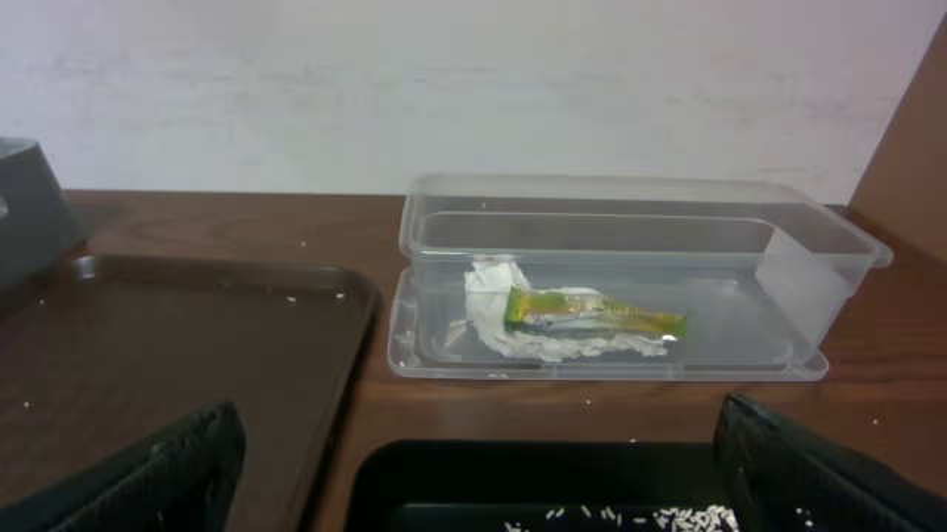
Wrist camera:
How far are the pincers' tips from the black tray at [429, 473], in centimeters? 16.8 cm
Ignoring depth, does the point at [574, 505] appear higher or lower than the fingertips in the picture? lower
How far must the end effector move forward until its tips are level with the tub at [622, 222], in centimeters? 32.5 cm
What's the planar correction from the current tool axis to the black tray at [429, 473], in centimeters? 2.1 cm left, 12.9 cm down
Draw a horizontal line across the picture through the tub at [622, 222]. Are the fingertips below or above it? below
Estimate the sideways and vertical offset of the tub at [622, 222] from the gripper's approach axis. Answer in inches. 5.2 in right, 2.7 in down
